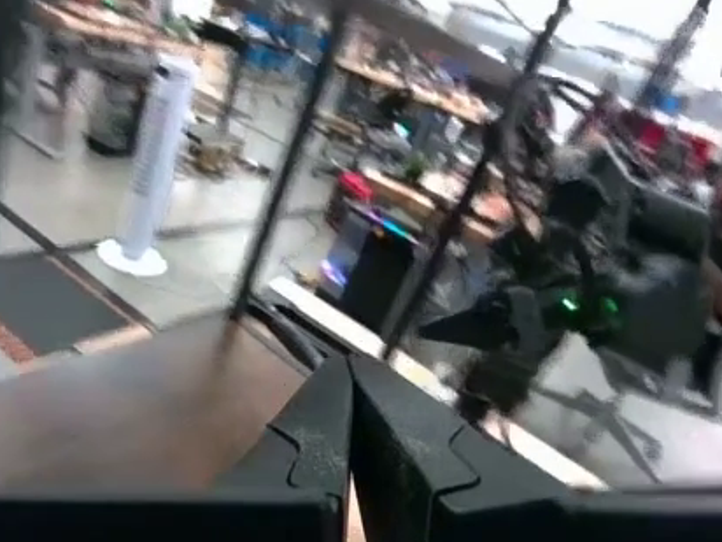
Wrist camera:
- I want to know how far the spot at [379, 290] is from the camera. I need it in m.
- 2.52 m
- Distance, the spot at [63, 53] to the spot at [23, 218]? I need it in m.
- 1.41 m
- Depth to the spot at [63, 53], please. I need it in m.
- 3.32 m
- Which has the larger depth value, the spot at [23, 218] or the spot at [251, 181]?
- the spot at [251, 181]
